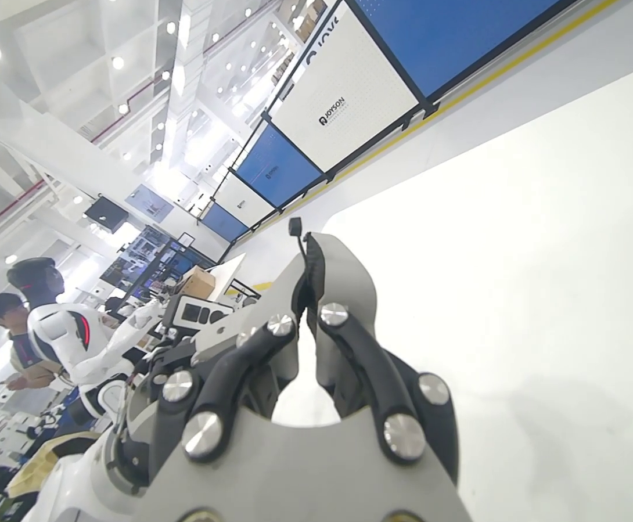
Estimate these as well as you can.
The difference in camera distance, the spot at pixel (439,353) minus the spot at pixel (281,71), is -4.77m.
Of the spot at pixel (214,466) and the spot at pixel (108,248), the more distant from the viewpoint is the spot at pixel (108,248).
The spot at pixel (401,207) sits 0.47m from the camera.
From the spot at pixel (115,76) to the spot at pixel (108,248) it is 2.63m.
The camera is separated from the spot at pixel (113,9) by 3.26m.
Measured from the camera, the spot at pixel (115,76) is 3.92m away.
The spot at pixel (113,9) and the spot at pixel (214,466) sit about 5.25m from each other.
